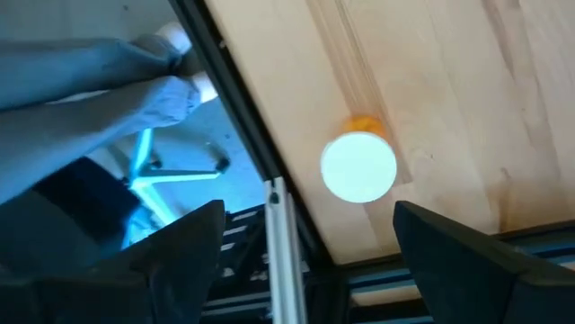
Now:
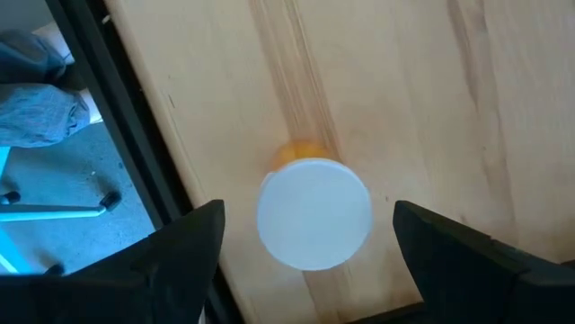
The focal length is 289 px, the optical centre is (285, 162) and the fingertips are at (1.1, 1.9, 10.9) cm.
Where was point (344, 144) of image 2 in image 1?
[393, 114]
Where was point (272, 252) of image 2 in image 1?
[334, 191]
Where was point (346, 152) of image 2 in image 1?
[394, 121]
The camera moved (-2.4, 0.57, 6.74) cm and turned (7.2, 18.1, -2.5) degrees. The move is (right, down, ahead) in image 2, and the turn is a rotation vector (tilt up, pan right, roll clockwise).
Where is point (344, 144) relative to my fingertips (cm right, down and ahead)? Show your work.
Match in image 1: (393, 114)
Lens distortion: small
With the camera's turn undone = (393, 114) rotated by (-7.2, -18.1, 2.5) degrees = (297, 155)
Disparity in x = 297 - 344 = -47 px
Pixels from centre = 297 - 285 = 12 px
Depth = (focal length * move right - pixels from centre * move ahead) / disparity = (289 * (-2.4) - 12 * 6.74) / (-47) = (-693.6 - 80.88) / (-47) = -774.48 / (-47) = 16.5 cm
Right of the camera = (x - centre x) * depth / focal length = (344 - 285) * 16.5 / 289 = 3.4 cm
Down from the camera = (y - centre y) * depth / focal length = (144 - 162) * 16.5 / 289 = -1.0 cm
From the fingertips = (right, down, depth) - fingertips = (3.4, -1.0, 16.5) - (1.1, 1.9, 10.9) = (2.3, -2.9, 5.6) cm
Would the fingertips close on that exact spot? no
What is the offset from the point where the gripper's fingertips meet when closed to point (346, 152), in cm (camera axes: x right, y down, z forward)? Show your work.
Match in image 1: (394, 121)
Lens distortion: small
With the camera's turn undone = (394, 121) rotated by (-7.2, -18.1, 2.5) degrees = (298, 162)
Disparity in x = 298 - 346 = -48 px
Pixels from centre = 298 - 285 = 13 px
Depth = (focal length * move right - pixels from centre * move ahead) / disparity = (289 * (-2.4) - 13 * 6.74) / (-48) = (-693.6 - 87.62) / (-48) = -781.22 / (-48) = 16.3 cm
Right of the camera = (x - centre x) * depth / focal length = (346 - 285) * 16.3 / 289 = 3.4 cm
Down from the camera = (y - centre y) * depth / focal length = (152 - 162) * 16.3 / 289 = -0.6 cm
From the fingertips = (right, down, depth) - fingertips = (3.4, -0.6, 16.3) - (1.1, 1.9, 10.9) = (2.3, -2.5, 5.4) cm
Would the fingertips close on that exact spot? no
